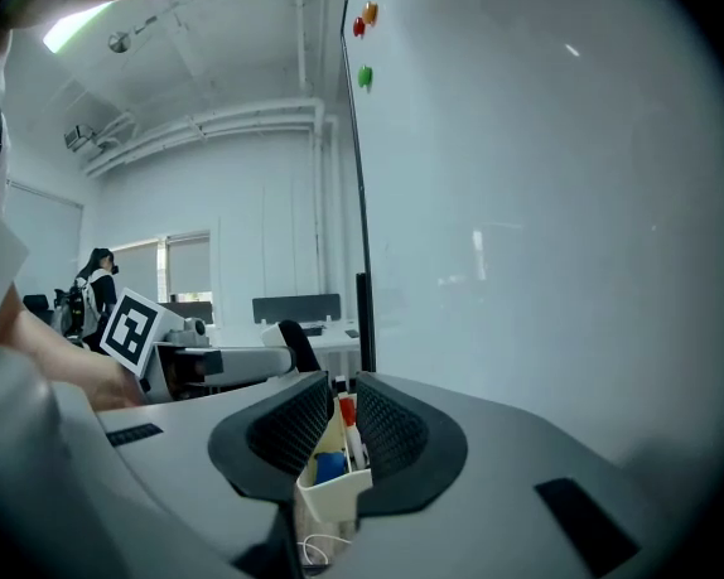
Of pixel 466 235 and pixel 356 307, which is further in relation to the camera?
pixel 356 307

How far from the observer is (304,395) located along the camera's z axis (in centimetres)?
8.0

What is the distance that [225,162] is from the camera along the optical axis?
5.085ft

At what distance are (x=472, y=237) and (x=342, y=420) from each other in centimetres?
23.4

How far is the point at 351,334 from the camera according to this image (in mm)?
1335

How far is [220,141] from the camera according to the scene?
1495 millimetres

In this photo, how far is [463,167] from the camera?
6.8 centimetres

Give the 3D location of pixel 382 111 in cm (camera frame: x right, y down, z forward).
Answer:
(2.2, -16.0, 13.1)

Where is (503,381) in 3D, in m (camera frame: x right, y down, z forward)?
(0.055, 0.036, 0.062)

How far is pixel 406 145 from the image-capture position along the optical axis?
0.353 ft

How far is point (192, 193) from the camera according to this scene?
1511 mm

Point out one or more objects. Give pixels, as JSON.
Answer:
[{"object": "whiteboard box", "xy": [332, 490]}]

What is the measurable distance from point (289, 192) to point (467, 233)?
207.5 centimetres

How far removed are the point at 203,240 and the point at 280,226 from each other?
36.40 inches

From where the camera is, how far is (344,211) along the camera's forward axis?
6.010 feet

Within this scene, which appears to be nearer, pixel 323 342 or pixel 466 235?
pixel 466 235

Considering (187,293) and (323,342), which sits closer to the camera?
(323,342)

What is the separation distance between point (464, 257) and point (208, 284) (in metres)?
2.32
